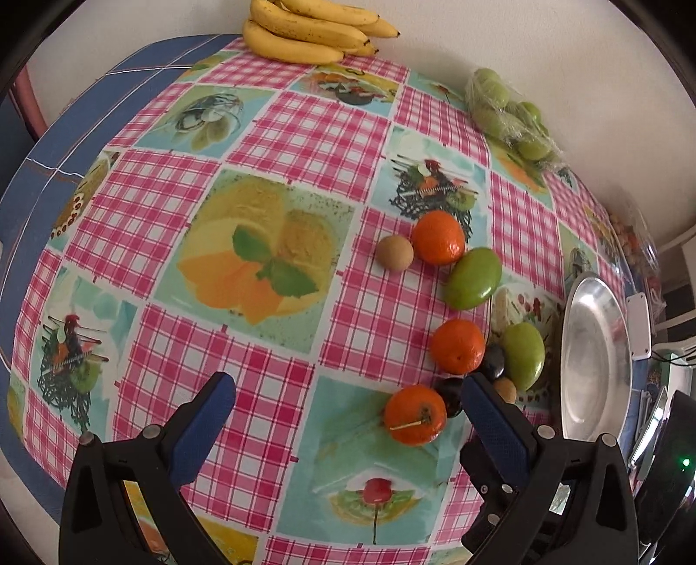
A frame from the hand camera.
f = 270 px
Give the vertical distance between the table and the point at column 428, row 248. 2.2 cm
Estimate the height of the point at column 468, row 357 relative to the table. 2.7 cm
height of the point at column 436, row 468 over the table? 0.0 cm
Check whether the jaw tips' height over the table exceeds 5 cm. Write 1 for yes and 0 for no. 0
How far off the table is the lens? 16.3 cm
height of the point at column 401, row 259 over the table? 1.7 cm
